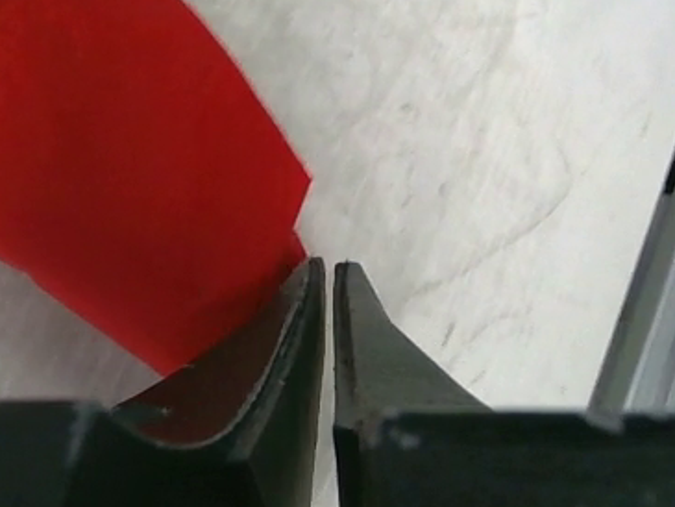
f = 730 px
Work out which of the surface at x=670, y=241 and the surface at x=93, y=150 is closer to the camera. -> The surface at x=93, y=150
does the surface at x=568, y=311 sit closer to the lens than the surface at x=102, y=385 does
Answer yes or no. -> No
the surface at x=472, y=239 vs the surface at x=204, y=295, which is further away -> The surface at x=472, y=239
